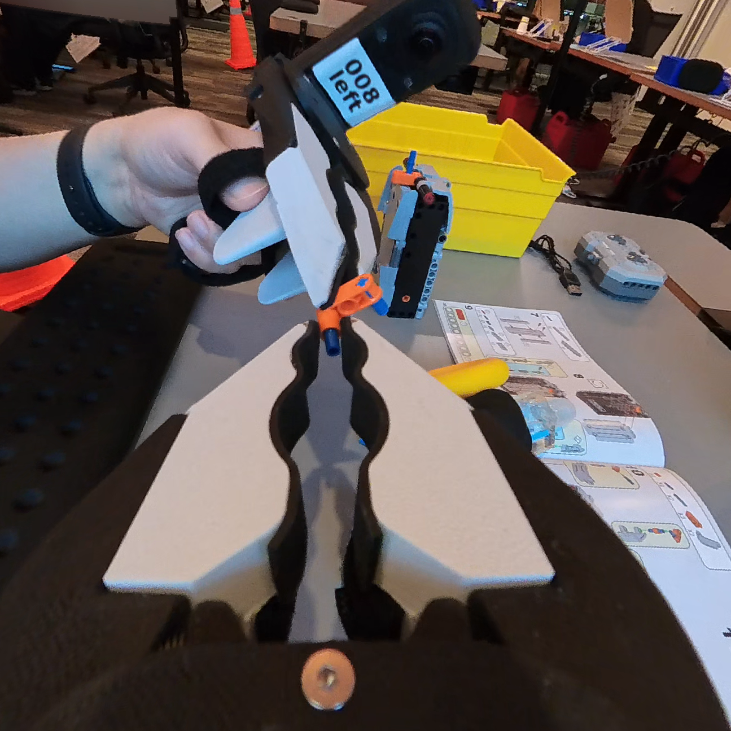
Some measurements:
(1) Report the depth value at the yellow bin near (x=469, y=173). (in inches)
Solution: 17.9 inches.
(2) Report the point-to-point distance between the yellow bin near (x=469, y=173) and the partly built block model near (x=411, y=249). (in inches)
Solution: 6.0 inches
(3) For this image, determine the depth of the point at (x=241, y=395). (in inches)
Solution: Close to 3.9 inches.
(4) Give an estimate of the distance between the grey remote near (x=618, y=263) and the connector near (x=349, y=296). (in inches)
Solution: It's about 17.2 inches.
